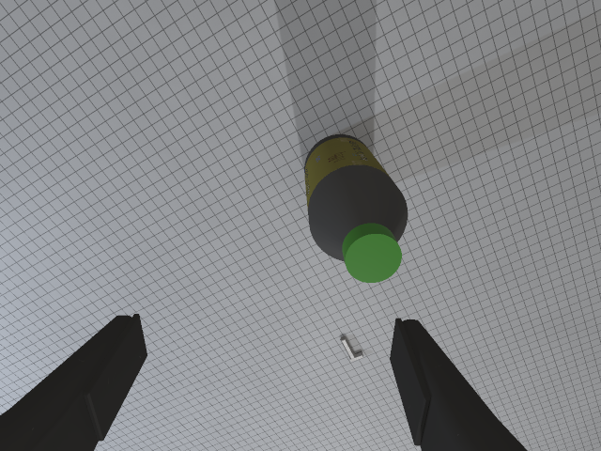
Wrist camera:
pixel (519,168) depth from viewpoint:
34.9 centimeters.
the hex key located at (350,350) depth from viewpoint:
43.2 centimeters.
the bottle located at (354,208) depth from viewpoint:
21.3 centimeters.
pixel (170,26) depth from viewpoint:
29.4 centimeters.
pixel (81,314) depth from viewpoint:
41.1 centimeters.
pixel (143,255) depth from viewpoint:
38.1 centimeters.
